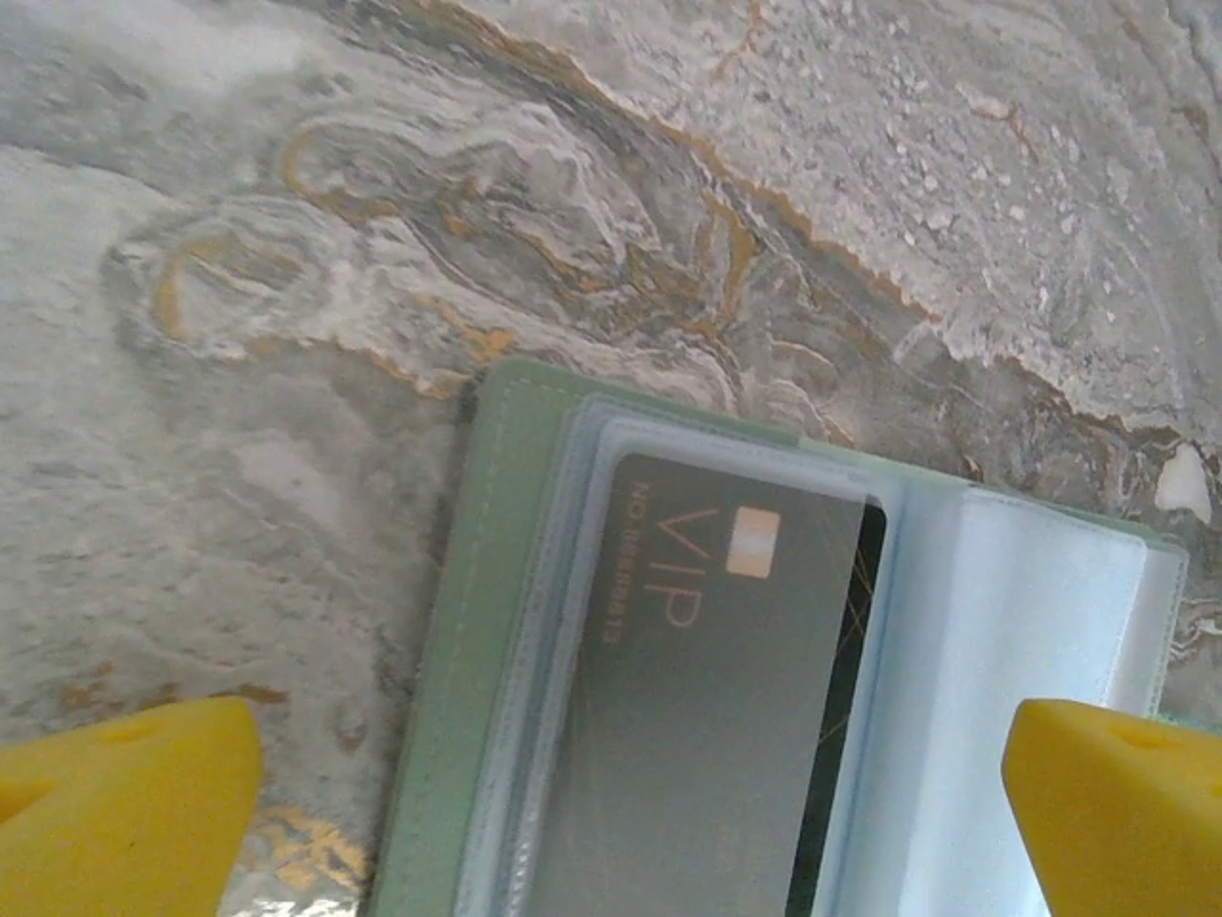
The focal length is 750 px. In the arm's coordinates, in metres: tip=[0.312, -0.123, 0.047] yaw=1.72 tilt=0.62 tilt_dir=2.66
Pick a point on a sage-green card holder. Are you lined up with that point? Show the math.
Sage-green card holder: pixel (541, 803)
Spot straight below the gripper: (574, 697)
Offset right in the image ≈ -0.004 m
Offset up in the image ≈ -0.016 m
Image right, in the arm's axes = (cos(yaw), sin(yaw)) = (cos(1.72), sin(1.72)) = (-0.149, 0.989)
Image up, in the arm's axes = (-sin(yaw), cos(yaw)) = (-0.989, -0.149)
Move = offset right · image right + offset up · image up = -0.004 · (-0.149, 0.989) + (-0.016) · (-0.989, -0.149) = (0.016, -0.002) m
Goal = tip + move = (0.312, -0.123) + (0.016, -0.002) = (0.328, -0.125) m
Length of the move = √(0.016² + (-0.002)²) = 0.016 m
Lined up (within 0.02 m)? 0.016 < 0.02, so yes
